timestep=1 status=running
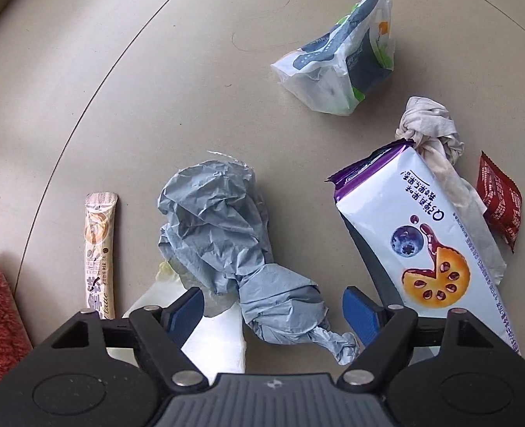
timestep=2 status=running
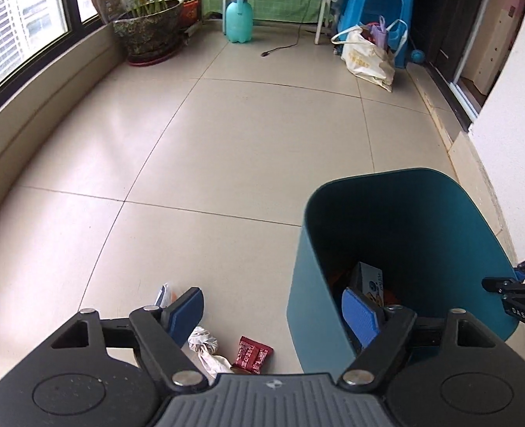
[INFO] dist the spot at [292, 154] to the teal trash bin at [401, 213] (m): 0.39
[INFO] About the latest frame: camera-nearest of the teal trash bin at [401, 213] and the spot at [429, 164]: teal trash bin at [401, 213]
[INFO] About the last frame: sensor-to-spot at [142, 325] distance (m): 0.08
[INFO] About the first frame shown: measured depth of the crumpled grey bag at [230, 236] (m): 0.14
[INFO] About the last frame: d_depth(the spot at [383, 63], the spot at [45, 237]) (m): 0.33
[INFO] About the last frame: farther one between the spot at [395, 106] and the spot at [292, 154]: spot at [395, 106]
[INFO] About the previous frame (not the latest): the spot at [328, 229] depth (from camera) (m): 0.18
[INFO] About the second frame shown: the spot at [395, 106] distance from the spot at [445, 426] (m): 0.98
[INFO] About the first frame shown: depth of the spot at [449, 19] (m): 0.19
